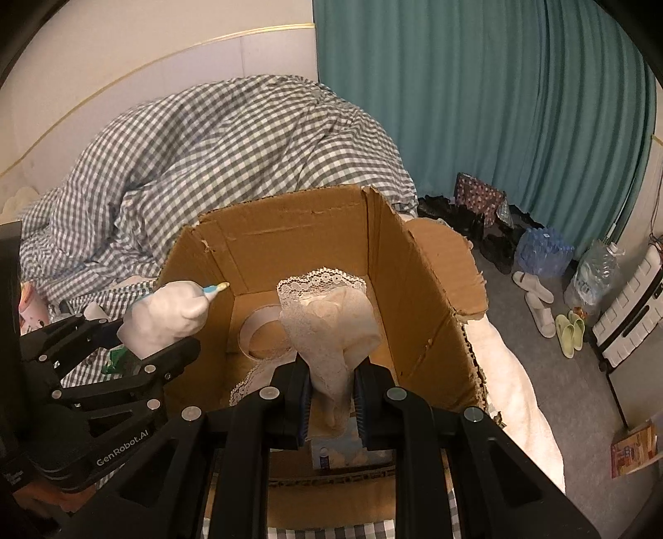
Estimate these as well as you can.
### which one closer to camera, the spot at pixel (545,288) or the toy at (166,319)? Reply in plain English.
From the camera's viewpoint, the closer of the spot at pixel (545,288) and the toy at (166,319) is the toy at (166,319).

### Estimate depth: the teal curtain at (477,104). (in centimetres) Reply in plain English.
In camera coordinates, the teal curtain at (477,104) has a depth of 111.8 centimetres.

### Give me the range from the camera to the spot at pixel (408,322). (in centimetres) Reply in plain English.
The spot at pixel (408,322) sits 22.4 centimetres from the camera.

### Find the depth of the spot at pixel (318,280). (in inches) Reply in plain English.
The depth of the spot at pixel (318,280) is 4.6 inches.

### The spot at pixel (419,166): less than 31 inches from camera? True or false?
False

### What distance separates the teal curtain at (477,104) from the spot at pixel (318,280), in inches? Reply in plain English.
The straight-line distance between the teal curtain at (477,104) and the spot at pixel (318,280) is 68.0 inches.

